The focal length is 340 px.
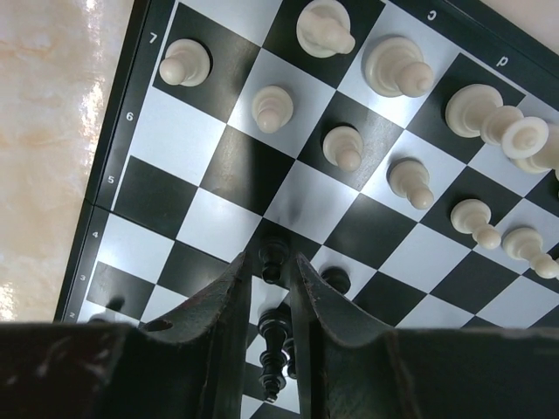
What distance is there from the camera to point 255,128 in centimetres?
13.7

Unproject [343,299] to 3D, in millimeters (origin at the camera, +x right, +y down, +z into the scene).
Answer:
(18, 24, 94)

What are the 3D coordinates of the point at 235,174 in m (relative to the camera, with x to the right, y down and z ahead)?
(-0.019, -0.016, 0.147)

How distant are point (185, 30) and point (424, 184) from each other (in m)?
0.103

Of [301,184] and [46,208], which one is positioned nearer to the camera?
[301,184]

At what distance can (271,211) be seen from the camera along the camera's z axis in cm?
15.5

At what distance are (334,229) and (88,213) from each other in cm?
11.6

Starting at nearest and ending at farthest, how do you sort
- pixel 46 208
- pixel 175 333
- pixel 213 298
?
pixel 175 333 → pixel 213 298 → pixel 46 208

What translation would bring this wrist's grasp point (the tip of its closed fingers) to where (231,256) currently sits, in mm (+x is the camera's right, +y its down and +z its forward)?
(-20, 1, 19)

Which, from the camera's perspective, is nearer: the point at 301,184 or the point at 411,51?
the point at 411,51

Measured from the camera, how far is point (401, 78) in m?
0.098

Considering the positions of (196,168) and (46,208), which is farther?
(46,208)

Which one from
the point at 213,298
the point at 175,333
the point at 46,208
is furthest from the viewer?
the point at 46,208

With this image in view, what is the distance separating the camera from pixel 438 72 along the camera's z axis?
123mm

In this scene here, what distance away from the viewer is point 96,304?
190 millimetres

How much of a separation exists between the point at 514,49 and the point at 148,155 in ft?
0.472

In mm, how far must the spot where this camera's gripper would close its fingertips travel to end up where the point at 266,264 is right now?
7

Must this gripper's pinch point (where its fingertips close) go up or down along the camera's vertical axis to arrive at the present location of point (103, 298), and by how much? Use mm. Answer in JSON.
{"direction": "down", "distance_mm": 28}

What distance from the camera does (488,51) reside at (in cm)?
11.9

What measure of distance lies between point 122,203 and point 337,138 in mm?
101

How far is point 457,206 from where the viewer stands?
147 millimetres

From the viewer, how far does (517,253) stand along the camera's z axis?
150 mm

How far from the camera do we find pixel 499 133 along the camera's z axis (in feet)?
0.325

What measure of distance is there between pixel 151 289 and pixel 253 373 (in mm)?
84

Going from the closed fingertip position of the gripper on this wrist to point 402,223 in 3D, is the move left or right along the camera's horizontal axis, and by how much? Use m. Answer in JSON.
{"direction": "right", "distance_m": 0.059}

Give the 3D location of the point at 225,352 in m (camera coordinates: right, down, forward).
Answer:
(-0.011, 0.028, 0.068)

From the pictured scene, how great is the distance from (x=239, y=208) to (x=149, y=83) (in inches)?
2.45
